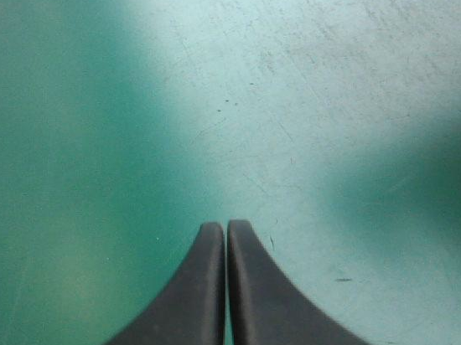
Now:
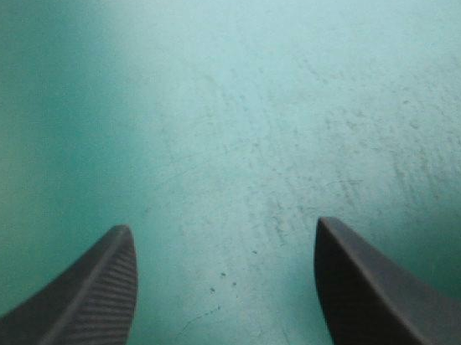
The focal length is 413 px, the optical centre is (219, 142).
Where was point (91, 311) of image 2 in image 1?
on the gripper
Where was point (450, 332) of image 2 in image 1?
on the gripper
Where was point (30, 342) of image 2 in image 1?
on the gripper
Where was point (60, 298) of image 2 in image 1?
on the gripper
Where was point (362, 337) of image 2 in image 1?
on the gripper
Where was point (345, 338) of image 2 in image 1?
on the gripper
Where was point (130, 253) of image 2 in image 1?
on the gripper
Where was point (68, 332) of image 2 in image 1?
on the gripper
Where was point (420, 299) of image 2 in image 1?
on the gripper
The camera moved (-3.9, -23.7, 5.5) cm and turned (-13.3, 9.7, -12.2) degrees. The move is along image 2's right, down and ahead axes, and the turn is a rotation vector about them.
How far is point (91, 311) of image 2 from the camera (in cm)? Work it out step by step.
In image 1: it moves with the camera, so can't triangulate
Depth ≈ 8.5 cm
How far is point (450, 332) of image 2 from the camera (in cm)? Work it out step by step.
In image 1: it moves with the camera, so can't triangulate
Depth ≈ 6.4 cm
